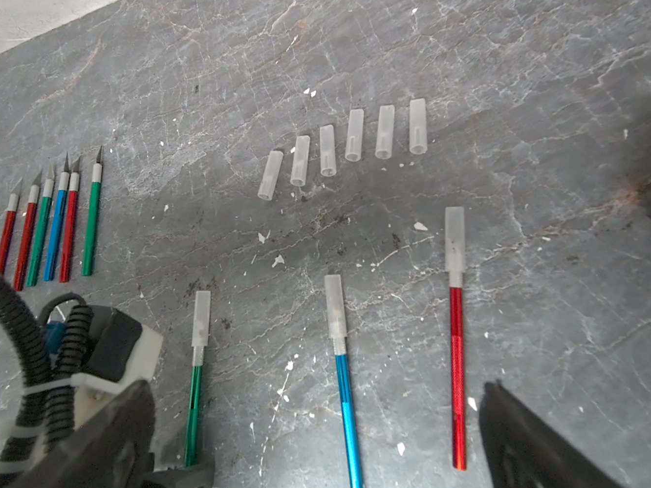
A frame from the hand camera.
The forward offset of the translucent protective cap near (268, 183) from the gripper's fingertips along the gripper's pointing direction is 19 centimeters.
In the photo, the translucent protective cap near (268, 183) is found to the left of the gripper.
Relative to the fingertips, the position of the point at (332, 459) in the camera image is lower.
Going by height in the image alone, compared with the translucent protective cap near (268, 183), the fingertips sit lower.
